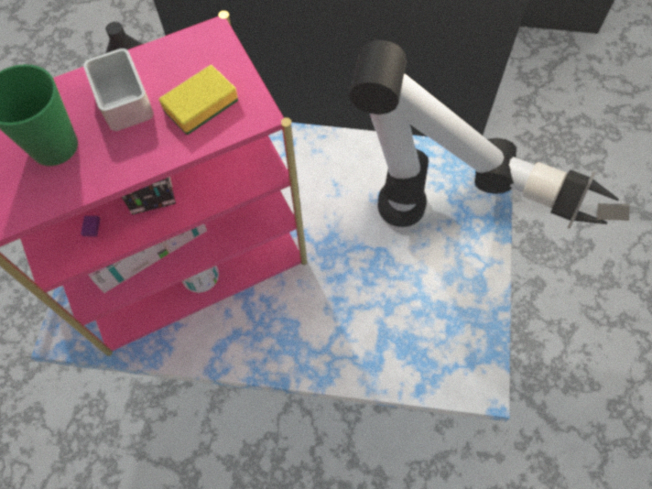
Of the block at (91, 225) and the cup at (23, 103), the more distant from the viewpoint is the block.
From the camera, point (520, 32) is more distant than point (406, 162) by 1.422 metres.
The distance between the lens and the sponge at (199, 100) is 0.854 metres.
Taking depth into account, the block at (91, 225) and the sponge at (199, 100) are 0.266 metres apart.
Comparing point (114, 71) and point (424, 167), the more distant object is point (424, 167).
